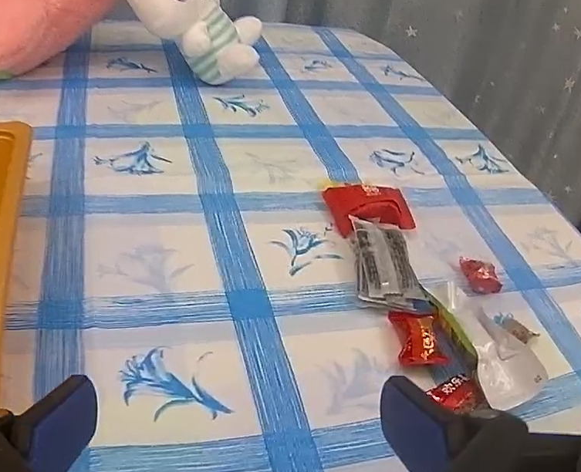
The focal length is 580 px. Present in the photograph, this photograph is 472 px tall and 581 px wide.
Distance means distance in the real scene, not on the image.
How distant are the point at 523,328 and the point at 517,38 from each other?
89.2 cm

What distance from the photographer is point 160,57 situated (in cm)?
65.3

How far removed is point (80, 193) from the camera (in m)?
0.422

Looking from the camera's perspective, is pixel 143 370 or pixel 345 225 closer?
pixel 143 370

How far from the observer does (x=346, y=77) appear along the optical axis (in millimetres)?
695

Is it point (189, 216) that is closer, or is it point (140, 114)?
point (189, 216)

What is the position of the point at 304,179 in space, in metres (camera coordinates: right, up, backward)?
(0.012, 0.049, -0.492)

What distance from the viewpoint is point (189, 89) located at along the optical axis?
1.958 ft

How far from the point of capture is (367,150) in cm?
55.0

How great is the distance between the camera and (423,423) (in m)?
0.112

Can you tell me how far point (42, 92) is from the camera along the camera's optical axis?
54.2 cm

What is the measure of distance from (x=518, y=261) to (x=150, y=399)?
321mm

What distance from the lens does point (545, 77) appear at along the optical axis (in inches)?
43.81

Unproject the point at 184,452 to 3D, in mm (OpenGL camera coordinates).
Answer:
(-53, -111, -277)

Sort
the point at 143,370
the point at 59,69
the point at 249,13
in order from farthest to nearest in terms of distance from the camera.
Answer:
the point at 249,13, the point at 59,69, the point at 143,370

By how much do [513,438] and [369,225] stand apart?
34.3 cm

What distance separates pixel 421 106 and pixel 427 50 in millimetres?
365

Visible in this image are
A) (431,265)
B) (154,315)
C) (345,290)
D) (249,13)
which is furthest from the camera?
(249,13)

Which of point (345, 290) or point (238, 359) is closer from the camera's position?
point (238, 359)

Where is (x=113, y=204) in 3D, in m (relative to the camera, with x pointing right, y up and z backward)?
(-0.133, 0.024, -0.420)

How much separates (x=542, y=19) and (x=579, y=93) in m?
0.185

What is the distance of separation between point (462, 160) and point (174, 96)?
30.3 centimetres

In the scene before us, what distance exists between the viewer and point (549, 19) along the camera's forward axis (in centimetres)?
103.6
